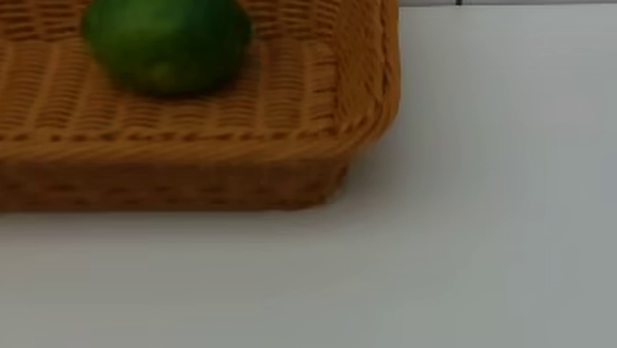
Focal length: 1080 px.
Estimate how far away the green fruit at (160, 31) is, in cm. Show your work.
Physical span ≈ 9.1 cm
Endpoints: (82, 31), (250, 31)
Span in the image = 250 − 82 = 168 px
Depth = focal length × physical span / span in the image = 1080 × 9.1 / 168 = 58.5 cm
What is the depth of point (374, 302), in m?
0.518
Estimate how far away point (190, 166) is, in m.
0.515
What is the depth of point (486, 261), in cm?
53.7
